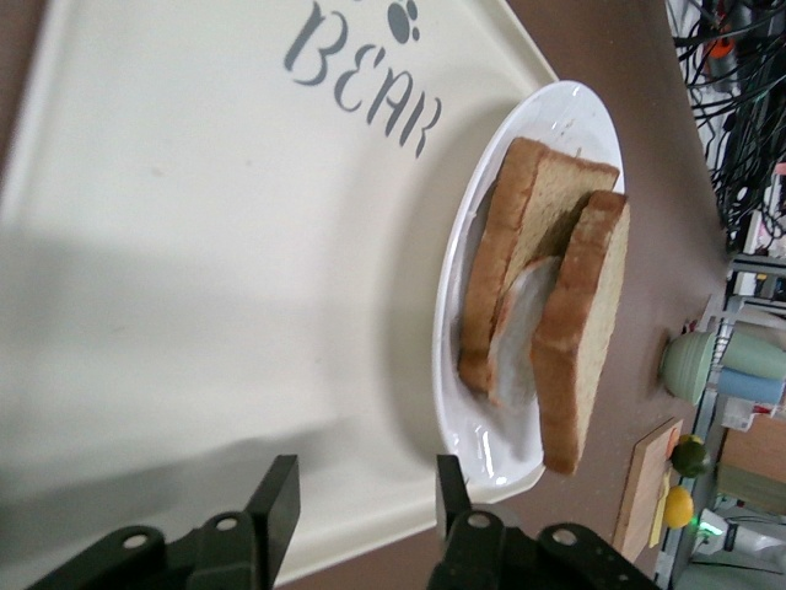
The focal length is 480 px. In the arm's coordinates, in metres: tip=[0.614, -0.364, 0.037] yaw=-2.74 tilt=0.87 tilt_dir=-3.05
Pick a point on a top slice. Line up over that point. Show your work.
Top slice: pixel (583, 333)
Going straight down, the gripper lands at: (296, 437)
Gap right in the image ≈ 0.124 m
Gap up in the image ≈ 0.021 m
Image right, in the arm's axes = (cos(yaw), sin(yaw)) = (cos(-2.74), sin(-2.74)) = (-0.920, -0.391)
Image up, in the arm's axes = (-sin(yaw), cos(yaw)) = (0.391, -0.920)
Move = gap right × image right + gap up × image up = 0.124 × (-0.920, -0.391) + 0.021 × (0.391, -0.920) = (-0.106, -0.068) m
New position = tip + move = (0.614, -0.364) + (-0.106, -0.068) = (0.508, -0.432) m
Distance to move = √((-0.106)² + (-0.068)²) = 0.126 m
Lined up before the move (within 0.02 m)? 0.126 ≥ 0.02, so no
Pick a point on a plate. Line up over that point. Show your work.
Plate: pixel (474, 448)
Going straight down, the gripper lands at: (296, 437)
Gap right in the image ≈ 0.099 m
Gap up in the image ≈ -0.049 m
Image right, in the arm's axes = (cos(yaw), sin(yaw)) = (cos(-2.74), sin(-2.74)) = (-0.920, -0.391)
Image up, in the arm's axes = (-sin(yaw), cos(yaw)) = (0.391, -0.920)
Move = gap right × image right + gap up × image up = 0.099 × (-0.920, -0.391) + (-0.049) × (0.391, -0.920) = (-0.110, 0.006) m
New position = tip + move = (0.614, -0.364) + (-0.110, 0.006) = (0.504, -0.358) m
Distance to move = √((-0.110)² + 0.006²) = 0.110 m
Lined up before the move (within 0.02 m)? 0.110 ≥ 0.02, so no
